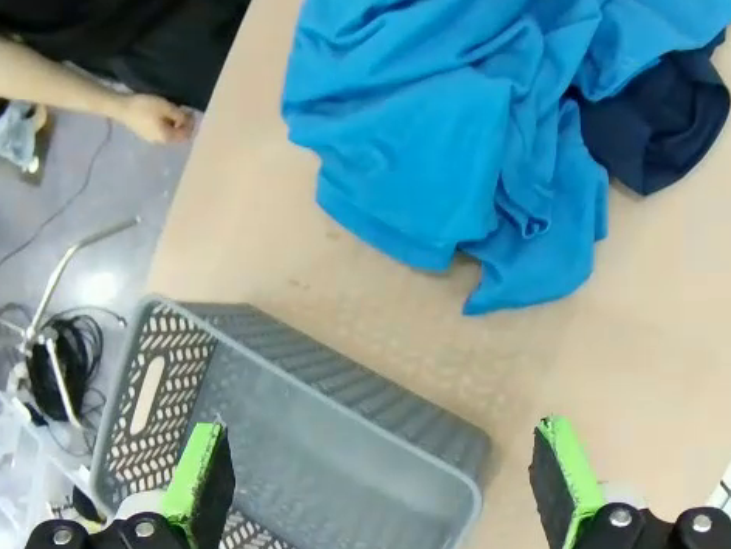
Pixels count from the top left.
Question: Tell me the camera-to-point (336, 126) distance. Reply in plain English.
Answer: It's 37.7 cm away.

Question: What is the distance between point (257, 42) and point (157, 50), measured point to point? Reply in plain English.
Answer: That's roughly 22.7 cm.

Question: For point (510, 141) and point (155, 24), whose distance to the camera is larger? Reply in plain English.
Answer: Point (155, 24), by depth.

